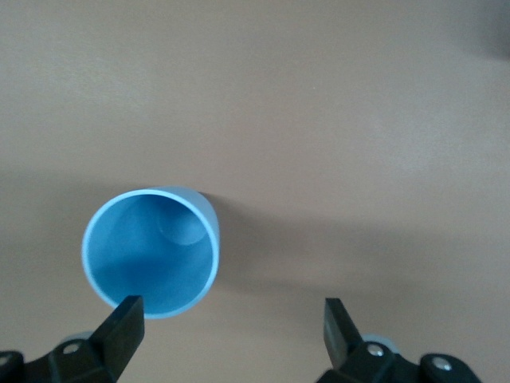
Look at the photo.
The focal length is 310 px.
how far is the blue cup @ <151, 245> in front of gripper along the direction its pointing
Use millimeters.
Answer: 102 millimeters
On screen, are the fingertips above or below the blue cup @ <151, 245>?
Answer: Below
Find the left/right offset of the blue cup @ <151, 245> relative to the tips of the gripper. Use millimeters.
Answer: Left 78 millimeters
